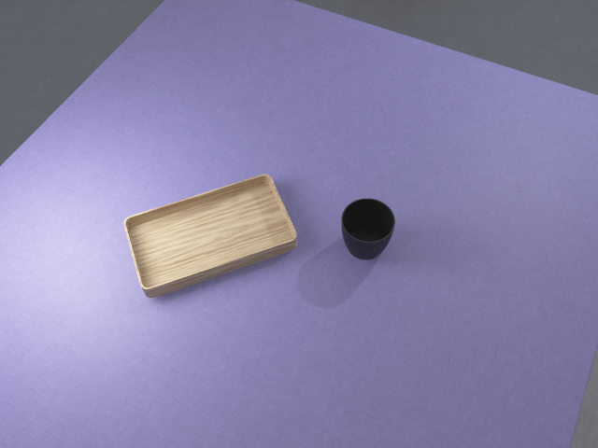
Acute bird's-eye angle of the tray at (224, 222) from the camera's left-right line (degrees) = 21
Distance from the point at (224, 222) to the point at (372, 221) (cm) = 26.2
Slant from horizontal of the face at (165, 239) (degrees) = 0
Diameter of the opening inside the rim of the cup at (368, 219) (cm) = 8.3
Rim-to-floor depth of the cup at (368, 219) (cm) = 7.2
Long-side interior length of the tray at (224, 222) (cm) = 26.6
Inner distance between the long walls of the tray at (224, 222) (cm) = 14.7
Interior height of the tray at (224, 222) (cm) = 2.8
